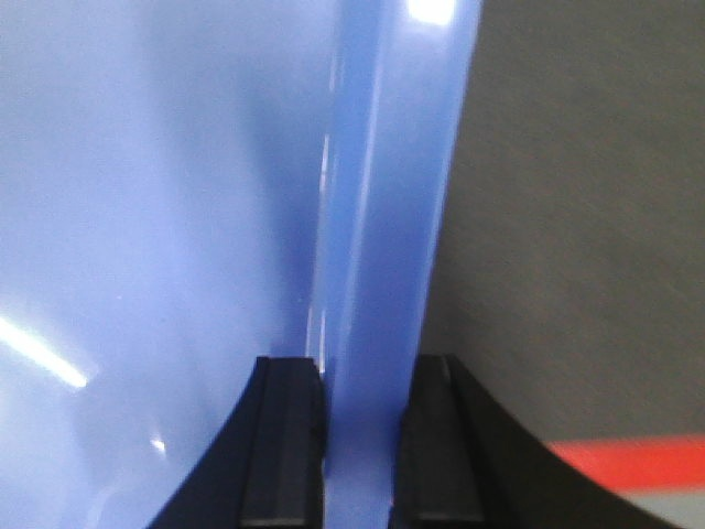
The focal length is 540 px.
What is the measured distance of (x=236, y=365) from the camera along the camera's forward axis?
0.172 m

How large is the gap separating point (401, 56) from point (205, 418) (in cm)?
14.5

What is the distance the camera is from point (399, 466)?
8.1 cm

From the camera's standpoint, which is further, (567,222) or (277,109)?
(567,222)

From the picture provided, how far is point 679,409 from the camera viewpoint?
0.324 m

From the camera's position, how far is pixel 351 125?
93 millimetres

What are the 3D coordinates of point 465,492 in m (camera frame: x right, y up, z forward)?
(0.015, -0.033, 0.074)

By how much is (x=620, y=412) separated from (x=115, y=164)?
0.315m

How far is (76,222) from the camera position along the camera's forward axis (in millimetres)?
152

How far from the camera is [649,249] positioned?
364 mm

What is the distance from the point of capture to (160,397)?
0.571 feet

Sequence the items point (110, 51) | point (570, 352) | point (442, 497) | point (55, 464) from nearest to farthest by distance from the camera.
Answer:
point (442, 497) < point (110, 51) < point (55, 464) < point (570, 352)

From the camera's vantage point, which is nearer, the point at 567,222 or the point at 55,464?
the point at 55,464

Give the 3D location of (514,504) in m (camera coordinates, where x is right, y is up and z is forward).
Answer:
(0.019, -0.030, 0.063)

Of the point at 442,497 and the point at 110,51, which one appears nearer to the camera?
the point at 442,497

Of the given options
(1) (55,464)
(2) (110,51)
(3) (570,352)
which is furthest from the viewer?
(3) (570,352)

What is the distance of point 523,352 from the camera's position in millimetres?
323

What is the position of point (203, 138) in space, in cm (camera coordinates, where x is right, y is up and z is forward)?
(-4.1, 3.0, 15.2)

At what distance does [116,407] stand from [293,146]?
0.099 meters

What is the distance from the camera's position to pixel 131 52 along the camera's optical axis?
0.144 meters

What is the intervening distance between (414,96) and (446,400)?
0.050 meters

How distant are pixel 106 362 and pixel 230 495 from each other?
0.112 meters

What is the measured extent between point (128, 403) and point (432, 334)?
17.3 centimetres
